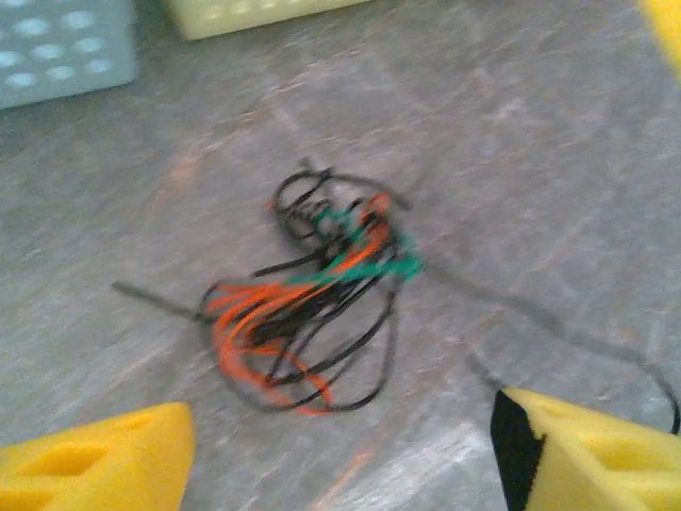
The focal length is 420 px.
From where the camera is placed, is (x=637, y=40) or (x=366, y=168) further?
(x=637, y=40)

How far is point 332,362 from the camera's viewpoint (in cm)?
21.2

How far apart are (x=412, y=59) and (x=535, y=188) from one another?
113 mm

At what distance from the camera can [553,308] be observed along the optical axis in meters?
0.256

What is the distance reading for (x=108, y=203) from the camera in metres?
0.193

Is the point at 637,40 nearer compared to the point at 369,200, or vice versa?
the point at 369,200

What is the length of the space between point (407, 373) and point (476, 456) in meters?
0.060

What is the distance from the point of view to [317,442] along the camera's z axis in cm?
20.4

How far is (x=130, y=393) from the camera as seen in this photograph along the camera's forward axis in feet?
0.604

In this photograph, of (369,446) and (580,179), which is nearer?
(369,446)

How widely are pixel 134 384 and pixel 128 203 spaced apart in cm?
8.3

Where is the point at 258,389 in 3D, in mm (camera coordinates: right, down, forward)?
(-37, 63, 200)

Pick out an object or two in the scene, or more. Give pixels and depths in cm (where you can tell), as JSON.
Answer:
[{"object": "table", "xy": [554, 159], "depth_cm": 27.4}, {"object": "cables", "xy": [308, 308]}]

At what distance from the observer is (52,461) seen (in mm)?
65

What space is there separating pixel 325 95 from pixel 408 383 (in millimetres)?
164

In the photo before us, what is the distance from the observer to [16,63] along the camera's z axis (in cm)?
15.6

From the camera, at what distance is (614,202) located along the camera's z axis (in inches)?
11.18

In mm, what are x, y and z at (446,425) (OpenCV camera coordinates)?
(60, 91, 224)
